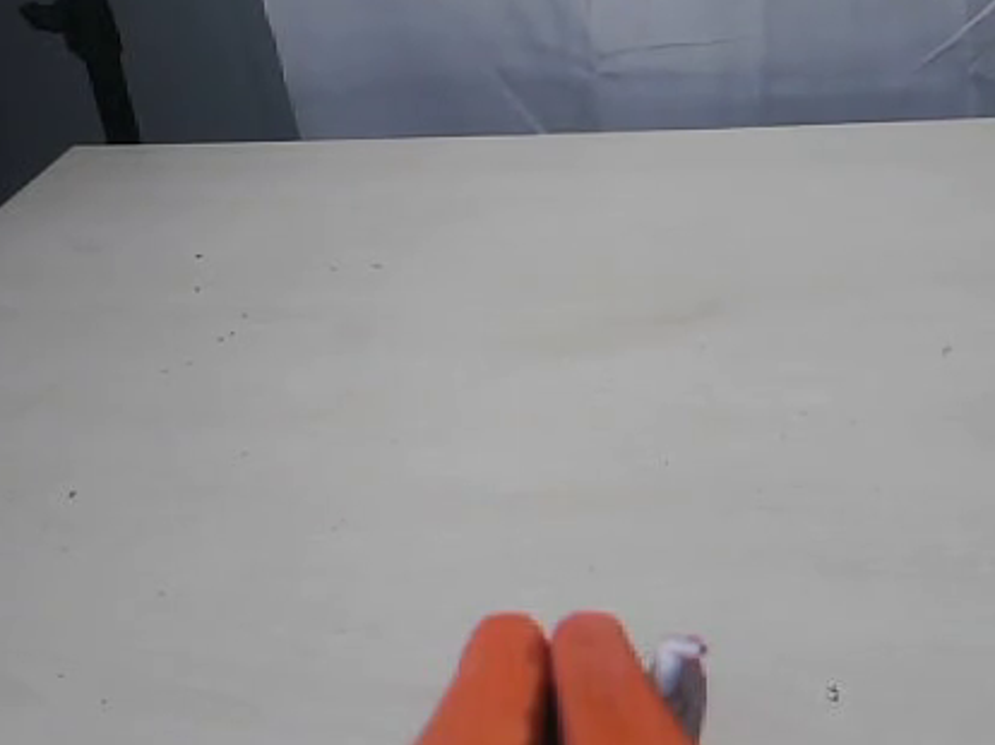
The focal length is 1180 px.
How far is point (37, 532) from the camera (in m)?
0.41
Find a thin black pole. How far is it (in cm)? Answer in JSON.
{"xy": [85, 3], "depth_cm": 71.3}
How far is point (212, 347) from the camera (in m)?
0.51
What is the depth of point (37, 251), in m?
0.60
